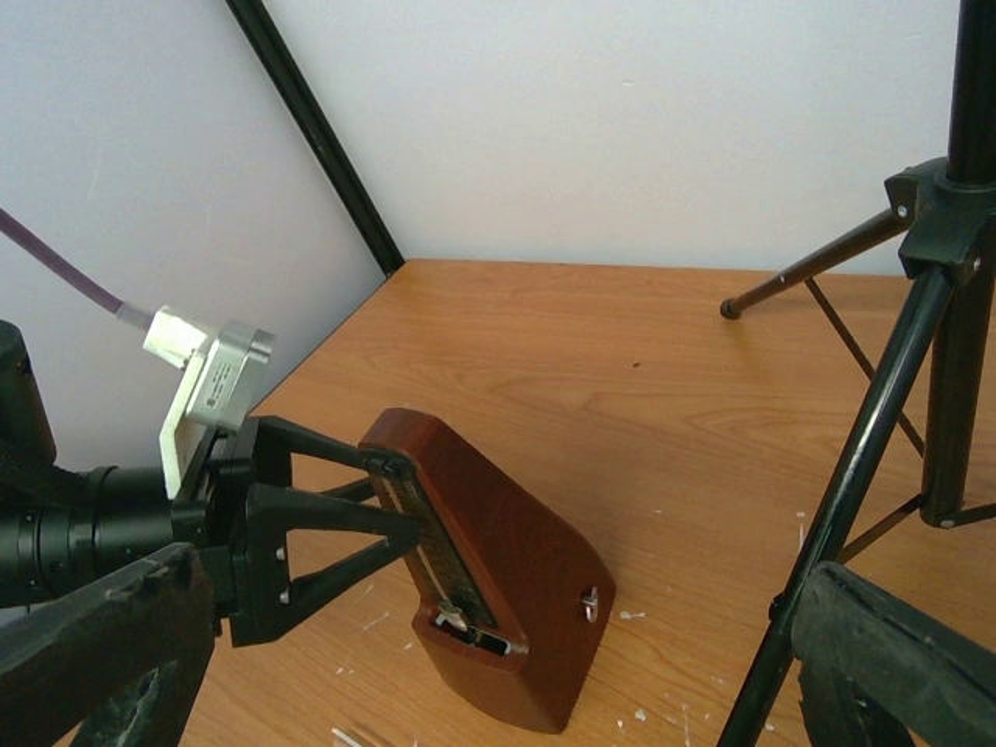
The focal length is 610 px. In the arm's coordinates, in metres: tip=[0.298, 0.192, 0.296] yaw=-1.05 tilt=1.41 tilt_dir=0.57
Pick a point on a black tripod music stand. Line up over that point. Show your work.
Black tripod music stand: at (942, 201)
Spot straight below the gripper: below the picture
Error right in the picture ≈ 0.147 m
Error up in the picture ≈ 0.153 m
Picture right, in the arm's axes = (cos(yaw), sin(yaw)) = (cos(-1.05), sin(-1.05)) = (0.498, -0.867)
Picture up, in the arm's axes = (-sin(yaw), cos(yaw)) = (0.867, 0.498)
Move = error right * picture right + error up * picture up = 0.147 * (0.498, -0.867) + 0.153 * (0.867, 0.498) = (0.206, -0.051) m
Target = tip + move = (0.298, 0.192) + (0.206, -0.051) = (0.504, 0.141) m
Distance to move = sqrt(0.206^2 + (-0.051)^2) = 0.212 m
Already lined up (within 0.02 m)? 0.212 >= 0.02, so no
